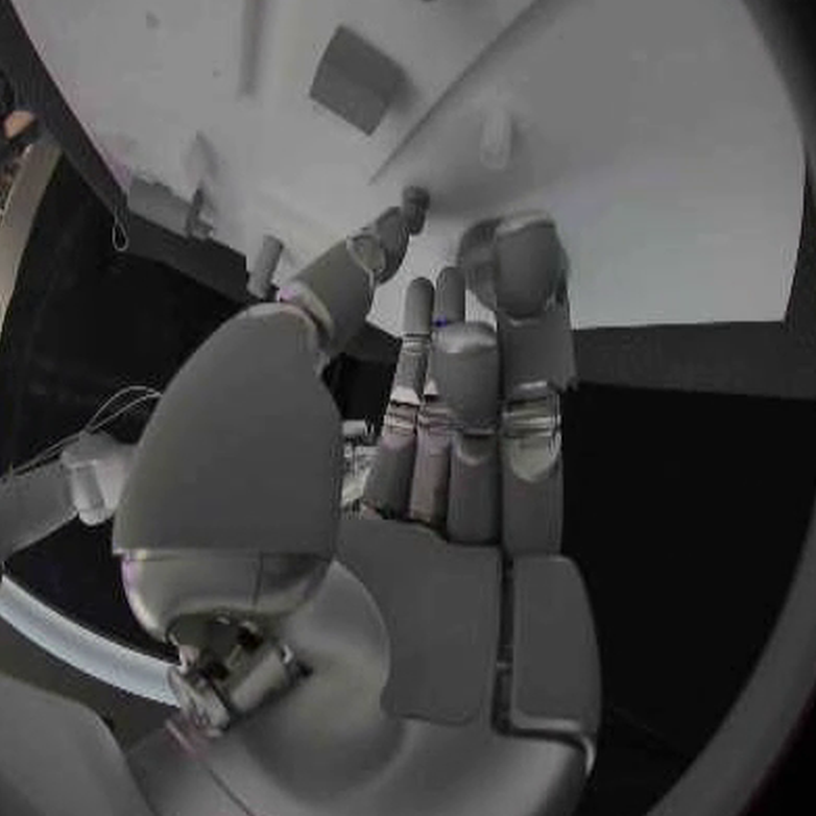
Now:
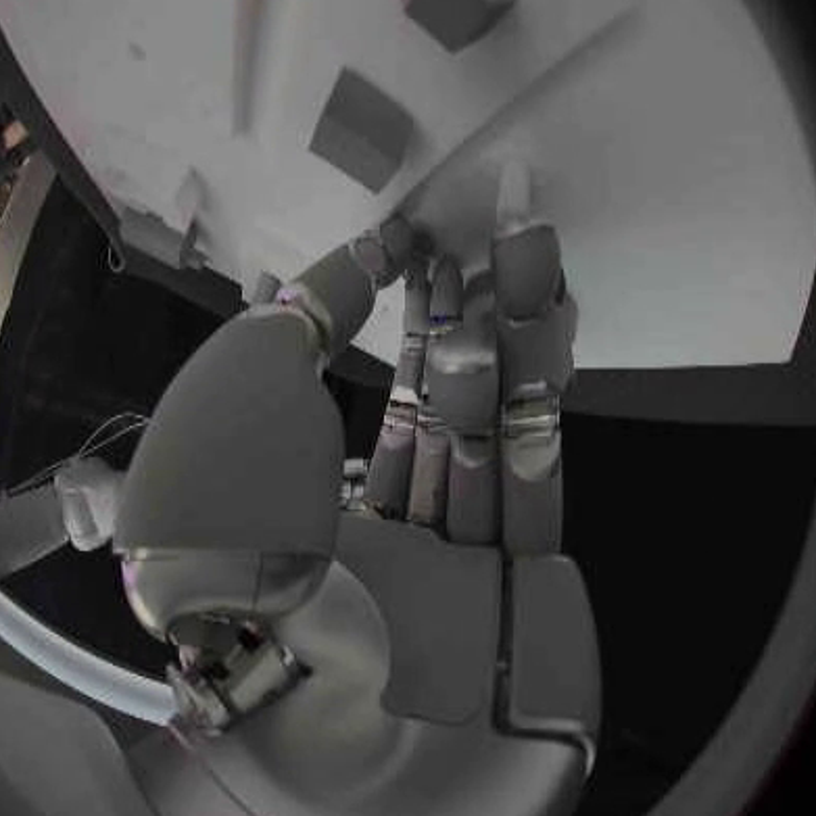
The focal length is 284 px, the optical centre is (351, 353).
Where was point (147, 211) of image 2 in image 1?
[155, 181]
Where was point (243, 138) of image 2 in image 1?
[248, 99]
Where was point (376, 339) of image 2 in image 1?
[377, 305]
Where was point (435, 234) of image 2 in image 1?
[429, 188]
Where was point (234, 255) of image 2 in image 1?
[239, 221]
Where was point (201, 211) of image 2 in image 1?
[207, 178]
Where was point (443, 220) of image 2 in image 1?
[436, 171]
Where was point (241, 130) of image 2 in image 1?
[246, 91]
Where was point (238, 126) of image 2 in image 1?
[244, 87]
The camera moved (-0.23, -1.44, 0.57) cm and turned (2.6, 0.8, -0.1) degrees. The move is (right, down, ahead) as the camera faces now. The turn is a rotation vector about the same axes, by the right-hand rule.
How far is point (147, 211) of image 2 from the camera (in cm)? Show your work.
In image 1: (155, 181)
Lens distortion: too large to triangulate
Depth by eye ≈ 16.9 cm
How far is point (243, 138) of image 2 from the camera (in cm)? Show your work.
In image 1: (248, 99)
Lens distortion: too large to triangulate
Depth by eye ≈ 9.9 cm
